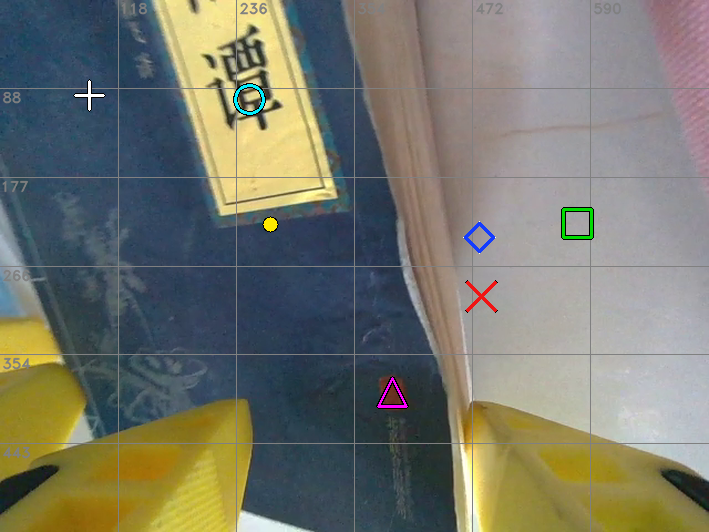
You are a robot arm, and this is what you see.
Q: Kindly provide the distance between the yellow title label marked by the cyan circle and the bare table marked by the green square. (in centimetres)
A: Straight-line distance, the yellow title label marked by the cyan circle to the bare table marked by the green square: 6.9 cm.
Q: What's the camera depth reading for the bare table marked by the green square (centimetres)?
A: The bare table marked by the green square sits 8.3 cm from the camera.
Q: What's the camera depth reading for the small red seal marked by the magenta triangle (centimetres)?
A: From where the picture was taken, the small red seal marked by the magenta triangle is about 9.6 cm away.
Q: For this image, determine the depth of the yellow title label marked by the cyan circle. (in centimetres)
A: Seen from the camera, the yellow title label marked by the cyan circle lies at a depth of 8.7 cm.
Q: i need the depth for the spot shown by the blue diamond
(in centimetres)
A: The distance between the lens and the spot shown by the blue diamond is 9.0 cm.
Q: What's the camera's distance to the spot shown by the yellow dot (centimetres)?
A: The spot shown by the yellow dot is at a depth of 9.5 cm.
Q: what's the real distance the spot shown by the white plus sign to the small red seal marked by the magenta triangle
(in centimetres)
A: A string stretched from the spot shown by the white plus sign to the small red seal marked by the magenta triangle would measure 10.1 cm.
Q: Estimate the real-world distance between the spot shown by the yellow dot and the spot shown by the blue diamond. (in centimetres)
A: The direct distance between the spot shown by the yellow dot and the spot shown by the blue diamond works out to 4.4 cm.
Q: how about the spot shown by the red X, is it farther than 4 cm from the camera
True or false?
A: true
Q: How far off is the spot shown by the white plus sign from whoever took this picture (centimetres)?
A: The estimated depth of the spot shown by the white plus sign from the camera is 10.5 cm.
